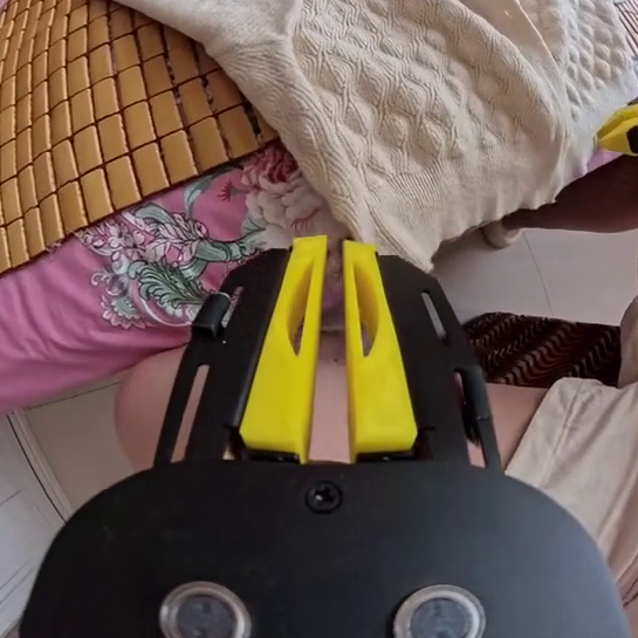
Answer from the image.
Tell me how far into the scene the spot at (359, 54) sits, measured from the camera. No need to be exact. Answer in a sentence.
The estimated depth of the spot at (359, 54) from the camera is 0.18 m.
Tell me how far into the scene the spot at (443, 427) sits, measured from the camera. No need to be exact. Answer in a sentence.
The estimated depth of the spot at (443, 427) from the camera is 0.07 m.
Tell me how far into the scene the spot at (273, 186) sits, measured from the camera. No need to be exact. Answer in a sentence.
The estimated depth of the spot at (273, 186) from the camera is 0.22 m.
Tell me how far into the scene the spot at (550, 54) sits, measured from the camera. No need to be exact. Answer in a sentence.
The estimated depth of the spot at (550, 54) from the camera is 0.19 m.
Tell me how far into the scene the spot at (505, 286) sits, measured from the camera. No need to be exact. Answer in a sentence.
The estimated depth of the spot at (505, 286) from the camera is 0.84 m.
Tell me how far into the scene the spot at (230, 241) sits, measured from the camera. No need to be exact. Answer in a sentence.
The estimated depth of the spot at (230, 241) from the camera is 0.22 m.
